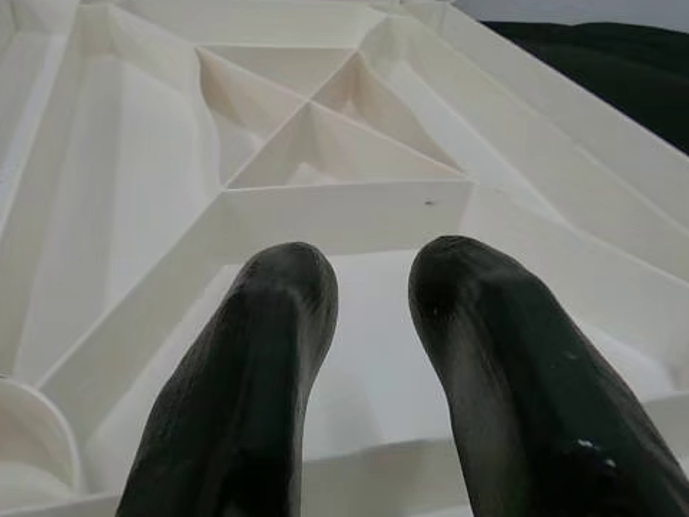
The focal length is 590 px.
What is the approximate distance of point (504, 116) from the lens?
35.3 centimetres

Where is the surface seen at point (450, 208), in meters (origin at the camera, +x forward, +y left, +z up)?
(0.255, -0.046, 0.022)

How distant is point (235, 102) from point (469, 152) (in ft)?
0.442

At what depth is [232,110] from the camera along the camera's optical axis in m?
0.319

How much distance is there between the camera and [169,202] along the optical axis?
0.243m

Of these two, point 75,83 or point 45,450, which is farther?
point 75,83

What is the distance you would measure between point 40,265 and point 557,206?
0.229 metres

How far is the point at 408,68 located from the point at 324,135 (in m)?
0.180

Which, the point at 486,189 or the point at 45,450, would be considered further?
the point at 486,189

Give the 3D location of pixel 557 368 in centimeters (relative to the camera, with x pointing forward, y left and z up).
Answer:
(6.5, -2.3, -1.2)

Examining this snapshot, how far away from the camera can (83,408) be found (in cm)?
15.3

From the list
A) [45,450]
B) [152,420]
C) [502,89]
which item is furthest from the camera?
[502,89]

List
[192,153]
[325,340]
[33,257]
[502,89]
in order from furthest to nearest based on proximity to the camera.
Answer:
[502,89], [192,153], [33,257], [325,340]

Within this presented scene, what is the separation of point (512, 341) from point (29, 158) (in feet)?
0.674

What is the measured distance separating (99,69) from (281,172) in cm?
16.4

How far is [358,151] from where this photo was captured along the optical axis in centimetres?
28.0

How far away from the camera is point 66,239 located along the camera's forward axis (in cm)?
21.4

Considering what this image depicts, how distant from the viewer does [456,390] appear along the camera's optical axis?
82 mm

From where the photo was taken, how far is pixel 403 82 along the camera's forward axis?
1.366 feet

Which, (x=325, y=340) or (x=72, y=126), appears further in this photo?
(x=72, y=126)

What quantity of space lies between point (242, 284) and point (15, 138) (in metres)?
0.241

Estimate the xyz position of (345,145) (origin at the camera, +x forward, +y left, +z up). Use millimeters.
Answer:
(284, 0, 55)

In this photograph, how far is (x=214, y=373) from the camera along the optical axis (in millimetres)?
65
